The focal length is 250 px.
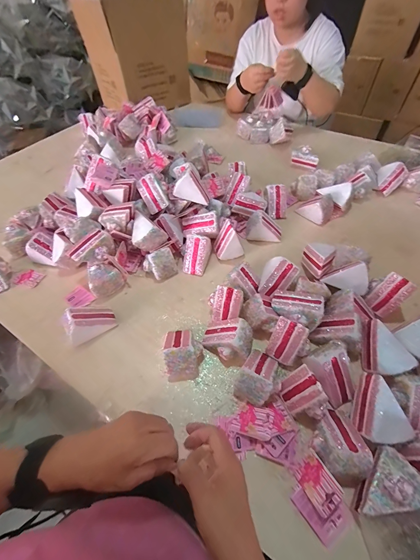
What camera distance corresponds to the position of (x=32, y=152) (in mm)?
991

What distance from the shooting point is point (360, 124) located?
2.037 m

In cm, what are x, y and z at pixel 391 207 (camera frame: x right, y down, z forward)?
(55.3, -22.2, 75.2)

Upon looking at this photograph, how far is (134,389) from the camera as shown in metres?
0.442

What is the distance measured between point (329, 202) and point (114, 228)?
1.848ft

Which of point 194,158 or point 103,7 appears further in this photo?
point 103,7

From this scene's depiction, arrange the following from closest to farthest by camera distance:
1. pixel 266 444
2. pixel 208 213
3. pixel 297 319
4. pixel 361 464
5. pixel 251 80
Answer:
pixel 361 464 < pixel 266 444 < pixel 297 319 < pixel 208 213 < pixel 251 80

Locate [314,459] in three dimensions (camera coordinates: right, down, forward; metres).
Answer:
(0.147, 0.253, 0.347)

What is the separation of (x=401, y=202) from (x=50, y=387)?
1639 mm

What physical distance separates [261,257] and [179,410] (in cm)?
39.0

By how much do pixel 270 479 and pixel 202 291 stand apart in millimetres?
350

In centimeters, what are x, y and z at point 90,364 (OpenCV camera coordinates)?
(-23.2, 16.4, 47.7)

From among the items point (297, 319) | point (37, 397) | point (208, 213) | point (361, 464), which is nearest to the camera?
point (361, 464)

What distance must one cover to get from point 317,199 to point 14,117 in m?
2.605

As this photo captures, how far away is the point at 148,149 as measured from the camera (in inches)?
28.27

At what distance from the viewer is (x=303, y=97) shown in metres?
1.096

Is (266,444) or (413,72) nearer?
(266,444)

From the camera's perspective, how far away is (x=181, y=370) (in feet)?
1.412

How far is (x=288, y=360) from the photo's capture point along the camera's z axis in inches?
17.25

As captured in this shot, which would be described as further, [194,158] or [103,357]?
[194,158]

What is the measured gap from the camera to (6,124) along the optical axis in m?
2.045

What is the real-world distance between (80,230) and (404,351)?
68.5 centimetres

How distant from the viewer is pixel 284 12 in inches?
37.34
